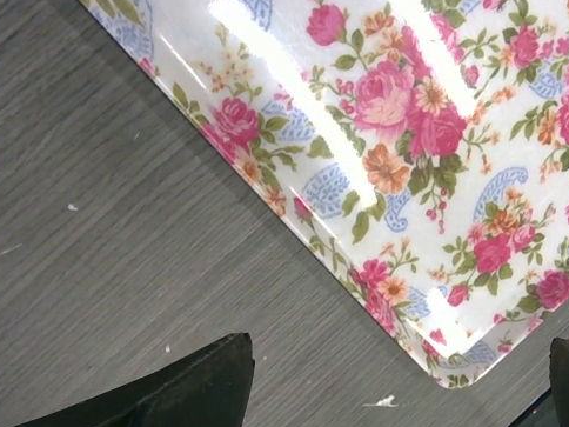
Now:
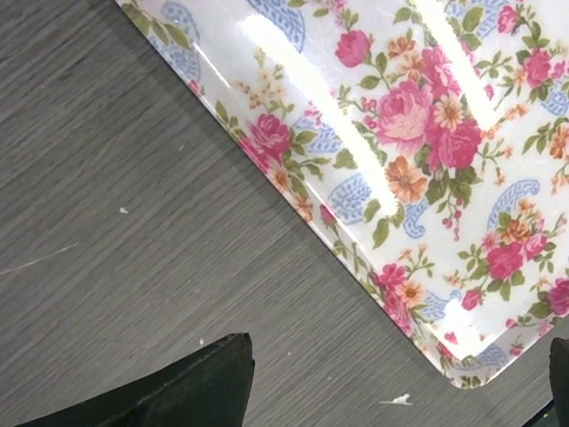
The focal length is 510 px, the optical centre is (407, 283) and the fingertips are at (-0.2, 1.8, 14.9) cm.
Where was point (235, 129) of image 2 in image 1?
[196, 115]
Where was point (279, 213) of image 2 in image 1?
[249, 207]
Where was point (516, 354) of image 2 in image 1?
[505, 351]
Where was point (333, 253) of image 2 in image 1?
[309, 250]
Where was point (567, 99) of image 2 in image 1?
[555, 81]
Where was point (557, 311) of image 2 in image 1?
[547, 304]
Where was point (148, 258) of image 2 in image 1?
[104, 259]
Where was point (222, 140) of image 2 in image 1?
[183, 128]
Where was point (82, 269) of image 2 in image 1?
[28, 274]
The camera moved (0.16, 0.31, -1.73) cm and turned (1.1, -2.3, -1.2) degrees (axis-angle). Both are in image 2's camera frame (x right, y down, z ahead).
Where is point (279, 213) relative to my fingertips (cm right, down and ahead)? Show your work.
Same point in image 1: (249, 207)
Lens distortion: small
Without the rotation = (249, 207) rotated by (-1.1, 2.3, 1.2) degrees = (273, 215)
Disparity in x = 273 - 279 = -6 px, too small to triangulate
Depth by eye ≈ 24.1 cm
Right of the camera = (x - centre x) × depth / focal length = (279 - 407) × 24.1 / 510 = -6.0 cm
Down from the camera = (y - centre y) × depth / focal length = (213 - 283) × 24.1 / 510 = -3.3 cm
From the fingertips = (right, down, depth) - fingertips = (-6.0, -3.3, 24.1) - (-0.2, 1.8, 14.9) = (-5.8, -5.1, 9.2) cm
Is that point where the fingertips would close? no
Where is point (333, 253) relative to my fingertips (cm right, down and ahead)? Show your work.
Same point in image 1: (309, 250)
Lens distortion: small
Without the rotation = (309, 250) rotated by (-1.1, 2.3, 1.2) degrees = (331, 258)
Disparity in y = 258 - 253 = 5 px, too small to triangulate
Depth by eye ≈ 26.1 cm
Right of the camera = (x - centre x) × depth / focal length = (333 - 407) × 26.1 / 510 = -3.8 cm
Down from the camera = (y - centre y) × depth / focal length = (253 - 283) × 26.1 / 510 = -1.5 cm
From the fingertips = (right, down, depth) - fingertips = (-3.8, -1.5, 26.1) - (-0.2, 1.8, 14.9) = (-3.6, -3.3, 11.2) cm
Is that point where the fingertips would close? no
